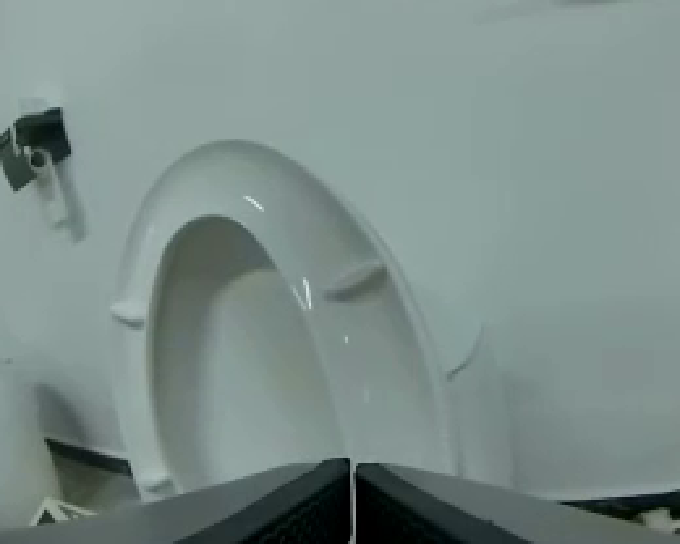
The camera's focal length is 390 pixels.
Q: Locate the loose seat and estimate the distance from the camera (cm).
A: (273, 328), 34.9 cm
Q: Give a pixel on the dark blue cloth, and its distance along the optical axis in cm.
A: Not in this picture
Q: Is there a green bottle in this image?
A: No
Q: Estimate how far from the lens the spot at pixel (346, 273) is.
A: 27.7 cm
